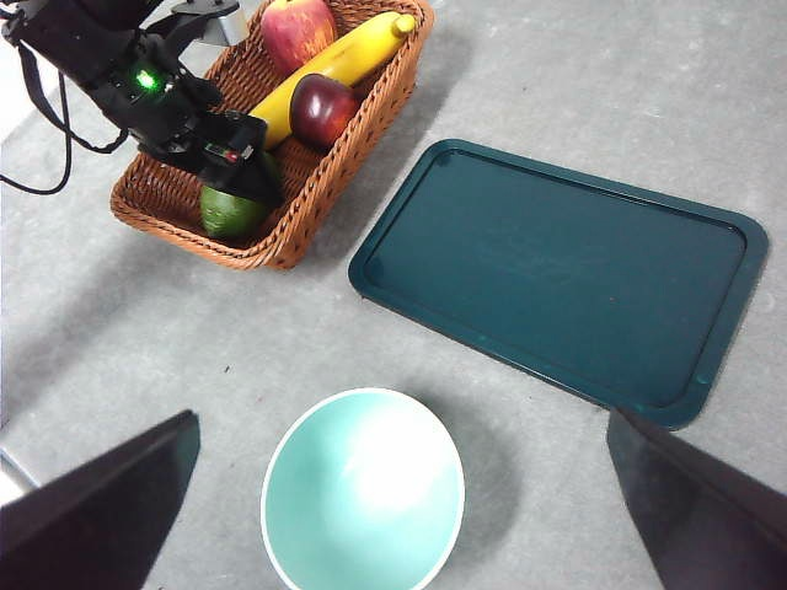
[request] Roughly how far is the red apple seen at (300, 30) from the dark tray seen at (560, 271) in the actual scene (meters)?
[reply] roughly 0.325 m
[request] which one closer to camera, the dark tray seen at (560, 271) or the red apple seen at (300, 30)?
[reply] It looks like the dark tray is nearer.
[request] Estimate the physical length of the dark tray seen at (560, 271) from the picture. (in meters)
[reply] I'd say 0.269 m.
